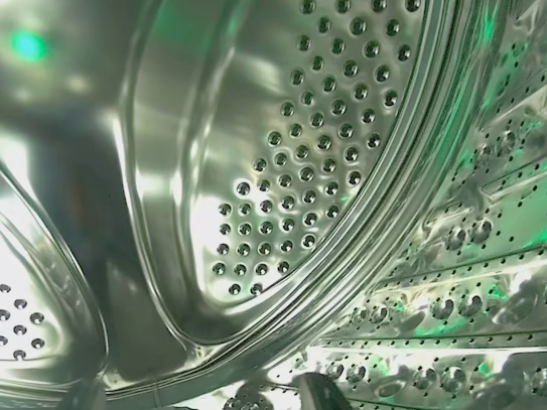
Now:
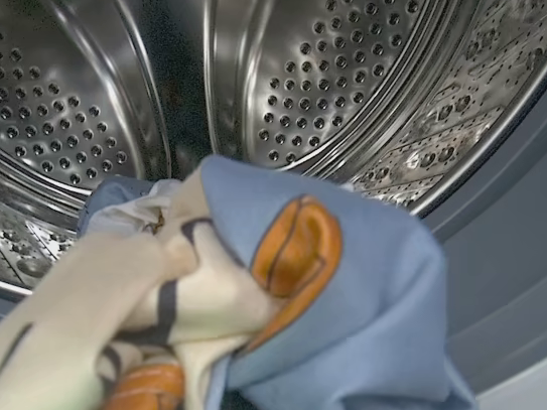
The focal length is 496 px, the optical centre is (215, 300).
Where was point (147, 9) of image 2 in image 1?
[39, 142]
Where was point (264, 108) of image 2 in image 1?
[215, 239]
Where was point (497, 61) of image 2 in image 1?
[524, 181]
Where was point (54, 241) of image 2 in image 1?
out of view
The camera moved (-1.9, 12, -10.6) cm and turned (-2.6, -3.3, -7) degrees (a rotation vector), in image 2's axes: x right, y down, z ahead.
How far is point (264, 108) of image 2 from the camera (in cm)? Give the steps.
Same point in image 1: (215, 239)
Lens distortion: small
With the camera's turn undone = (215, 239) rotated by (2.6, 3.3, 7) degrees = (253, 218)
Disparity in y = 218 - 108 = 110 px
Pixels from centre = 218 - 300 = -82 px
Depth = (focal length × move down - pixels from centre × move ahead) / disparity = (496 × 12 - (-82) × (-10.6)) / 110 = (5952 - 869.2) / 110 = 5082.8 / 110 = 46.2 cm
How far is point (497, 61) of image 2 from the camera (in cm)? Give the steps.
Same point in image 1: (524, 181)
Lens distortion: too large to triangulate
Depth ≈ 35.4 cm
